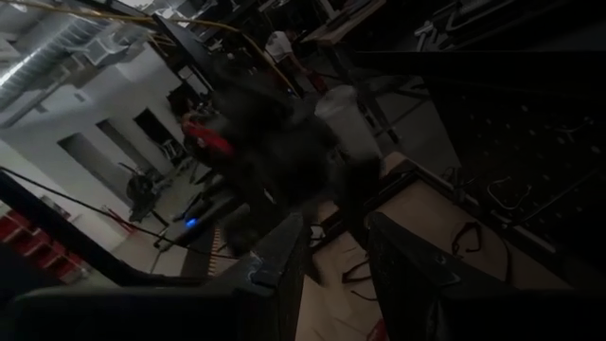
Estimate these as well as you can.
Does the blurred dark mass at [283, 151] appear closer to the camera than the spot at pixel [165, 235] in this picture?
Yes
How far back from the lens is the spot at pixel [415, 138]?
286.0 centimetres
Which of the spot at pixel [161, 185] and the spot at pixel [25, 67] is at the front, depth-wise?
The spot at pixel [25, 67]
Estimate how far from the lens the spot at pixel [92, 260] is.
70.9 centimetres
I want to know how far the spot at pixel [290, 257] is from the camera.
7.6 centimetres
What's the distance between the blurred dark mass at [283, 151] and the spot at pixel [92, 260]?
65.9 centimetres
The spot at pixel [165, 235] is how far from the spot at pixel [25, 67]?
488.9 centimetres
